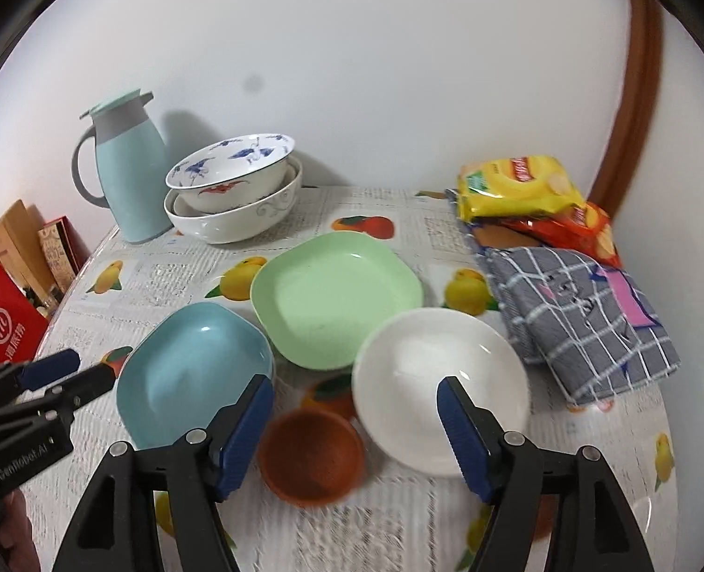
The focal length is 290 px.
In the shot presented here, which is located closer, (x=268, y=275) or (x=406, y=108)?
(x=268, y=275)

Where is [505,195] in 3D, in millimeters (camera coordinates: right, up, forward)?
(200, 122, 327)

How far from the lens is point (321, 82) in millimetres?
348

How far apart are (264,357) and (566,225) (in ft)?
1.350

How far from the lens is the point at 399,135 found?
40.8 cm

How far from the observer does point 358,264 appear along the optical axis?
1.033 ft

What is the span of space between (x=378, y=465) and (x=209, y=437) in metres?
0.156

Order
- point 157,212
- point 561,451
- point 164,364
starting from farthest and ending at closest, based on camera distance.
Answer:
point 157,212, point 164,364, point 561,451

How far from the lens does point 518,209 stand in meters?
0.326

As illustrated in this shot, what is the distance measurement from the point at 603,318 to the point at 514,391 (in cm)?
19.9

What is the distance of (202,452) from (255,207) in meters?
0.274

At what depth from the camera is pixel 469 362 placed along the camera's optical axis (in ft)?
0.676

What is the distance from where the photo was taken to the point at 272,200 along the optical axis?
1.000ft

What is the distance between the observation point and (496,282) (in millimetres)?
289

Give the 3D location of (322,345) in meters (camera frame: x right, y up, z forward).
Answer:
(-0.027, -0.053, 0.252)

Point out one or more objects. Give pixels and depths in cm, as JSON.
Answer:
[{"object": "white round plate", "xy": [408, 384], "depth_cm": 22.1}, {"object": "green square plate", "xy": [336, 296], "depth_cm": 29.0}, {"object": "small brown bowl", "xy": [310, 454], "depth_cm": 18.2}, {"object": "folded checked cloth", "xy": [582, 315], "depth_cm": 24.1}, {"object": "pale blue jug", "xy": [125, 174], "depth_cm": 29.4}]

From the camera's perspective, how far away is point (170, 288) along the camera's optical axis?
30.0cm

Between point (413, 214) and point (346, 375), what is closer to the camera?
point (346, 375)
